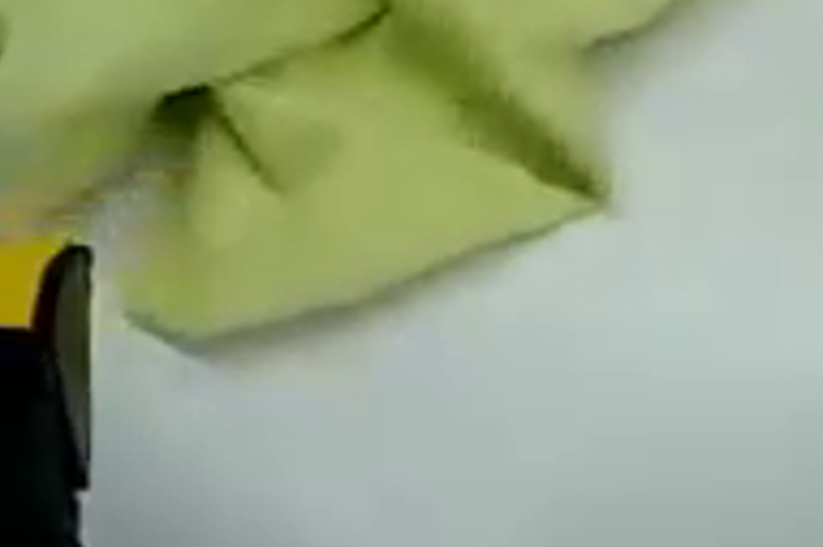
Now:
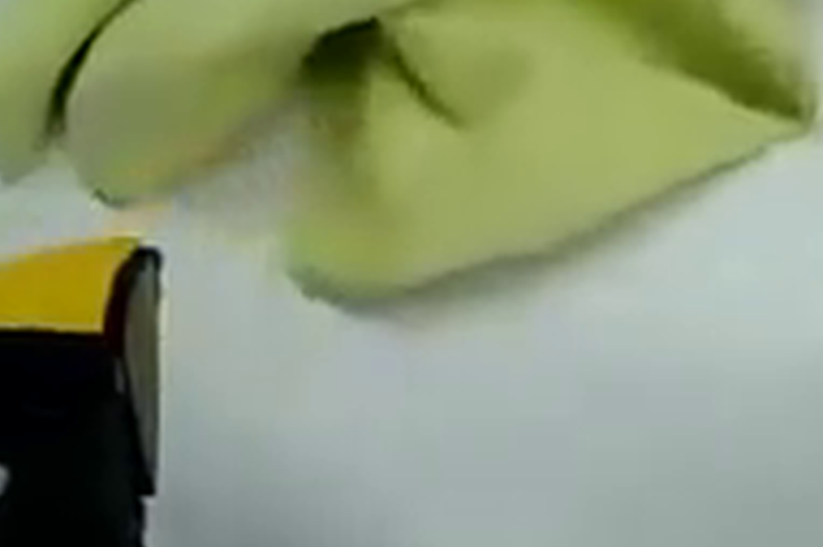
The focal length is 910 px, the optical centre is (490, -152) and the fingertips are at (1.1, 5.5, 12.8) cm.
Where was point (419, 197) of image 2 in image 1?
[241, 254]
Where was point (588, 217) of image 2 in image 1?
[394, 276]
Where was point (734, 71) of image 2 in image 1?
[533, 149]
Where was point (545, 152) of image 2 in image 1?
[352, 219]
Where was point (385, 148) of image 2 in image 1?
[213, 207]
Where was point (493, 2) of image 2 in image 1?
[321, 70]
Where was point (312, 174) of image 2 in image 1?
[155, 225]
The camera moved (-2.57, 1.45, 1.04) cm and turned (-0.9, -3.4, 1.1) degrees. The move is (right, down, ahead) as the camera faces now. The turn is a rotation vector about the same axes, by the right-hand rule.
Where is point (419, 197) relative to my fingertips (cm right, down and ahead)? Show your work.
Match in image 1: (241, 254)
Lens distortion: too large to triangulate
Estimated depth ~ 15.9 cm
Right of the camera ~ -1.3 cm
Down from the camera ~ 6.5 cm
From the fingertips = (right, down, depth) - fingertips = (-1.3, 6.5, 15.9) - (1.1, 5.5, 12.8) = (-2.4, 1.0, 3.1) cm
If I closed now, would that point be between the fingertips? no
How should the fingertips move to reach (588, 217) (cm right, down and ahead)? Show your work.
Match in image 1: (394, 276)
Lens distortion: too large to triangulate
Estimated depth ~ 15.5 cm
Right of the camera ~ 1.8 cm
Down from the camera ~ 6.7 cm
From the fingertips = (right, down, depth) - fingertips = (1.8, 6.7, 15.5) - (1.1, 5.5, 12.8) = (0.7, 1.2, 2.7) cm
If I closed now, would that point be between the fingertips? no
